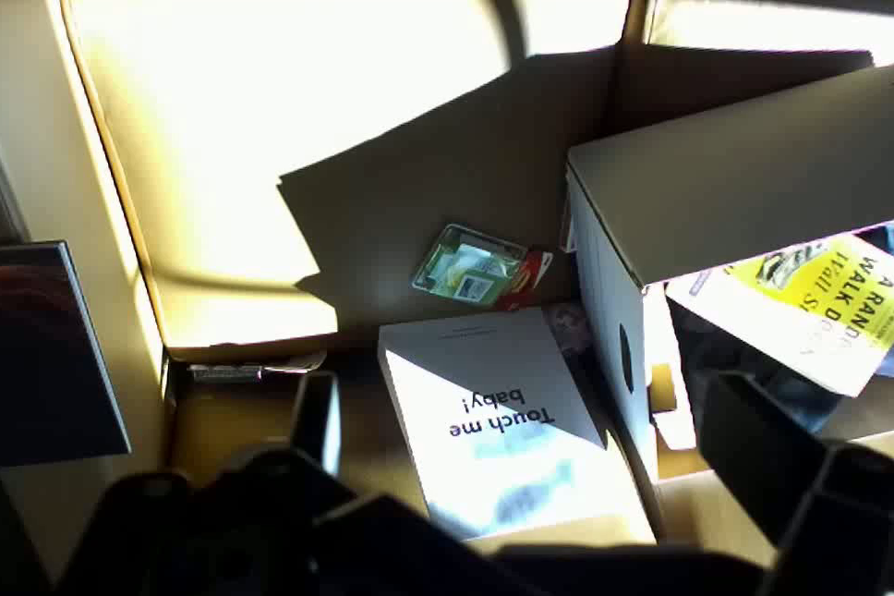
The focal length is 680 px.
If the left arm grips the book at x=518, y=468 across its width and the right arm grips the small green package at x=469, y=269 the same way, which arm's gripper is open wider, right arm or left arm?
left arm
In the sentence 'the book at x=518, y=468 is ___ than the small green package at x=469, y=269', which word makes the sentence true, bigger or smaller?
bigger
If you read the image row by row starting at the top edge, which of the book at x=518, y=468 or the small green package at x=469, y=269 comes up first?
the small green package
